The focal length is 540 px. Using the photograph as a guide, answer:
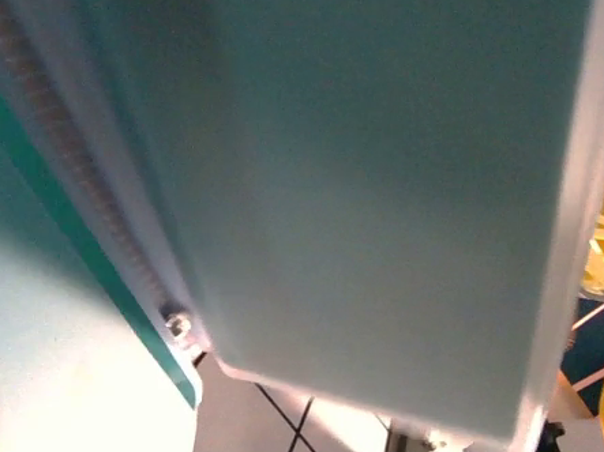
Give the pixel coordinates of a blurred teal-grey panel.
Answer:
(374, 108)

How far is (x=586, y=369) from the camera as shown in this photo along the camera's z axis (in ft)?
2.330

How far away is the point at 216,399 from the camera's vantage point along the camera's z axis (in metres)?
0.380

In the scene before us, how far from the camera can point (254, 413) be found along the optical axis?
1.315 feet

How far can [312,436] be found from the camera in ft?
1.440

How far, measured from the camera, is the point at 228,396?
390 mm

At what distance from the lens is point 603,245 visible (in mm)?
89

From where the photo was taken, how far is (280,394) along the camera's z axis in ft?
1.425

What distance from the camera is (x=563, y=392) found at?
729 mm
